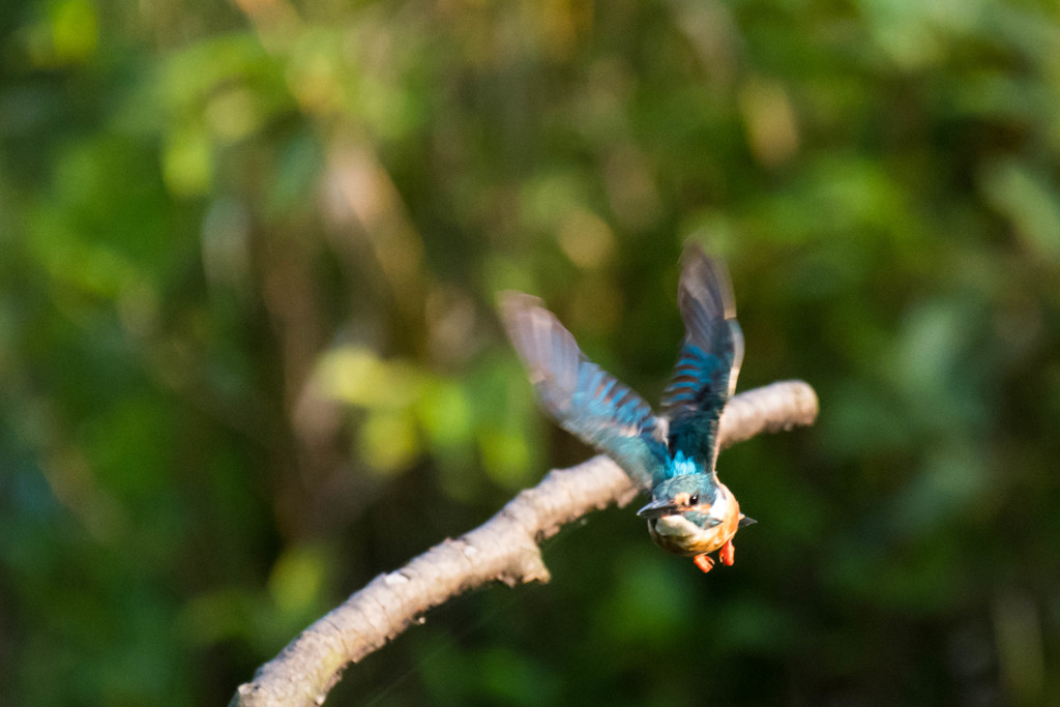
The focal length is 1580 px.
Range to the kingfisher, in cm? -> 69.5 cm
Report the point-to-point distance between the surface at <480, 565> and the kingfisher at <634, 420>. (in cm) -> 9.8 cm
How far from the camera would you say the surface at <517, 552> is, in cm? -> 73.2 cm
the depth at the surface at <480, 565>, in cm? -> 71.6 cm
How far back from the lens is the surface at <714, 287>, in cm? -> 64.6 cm
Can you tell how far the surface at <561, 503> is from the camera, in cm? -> 78.8 cm
